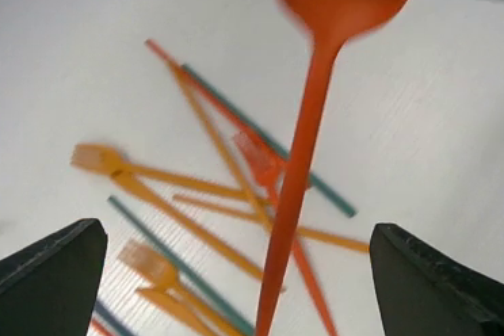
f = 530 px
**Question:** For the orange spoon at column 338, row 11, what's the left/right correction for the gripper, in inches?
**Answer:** Something like 1.1 inches to the right.

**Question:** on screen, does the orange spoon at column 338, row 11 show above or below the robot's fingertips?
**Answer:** The orange spoon at column 338, row 11 appears above the robot's fingertips in the photo.

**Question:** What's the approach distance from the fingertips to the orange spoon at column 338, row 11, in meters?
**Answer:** It's 0.045 meters.

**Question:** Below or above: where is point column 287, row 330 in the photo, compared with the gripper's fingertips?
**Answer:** In the photo, point column 287, row 330 is below the gripper's fingertips.

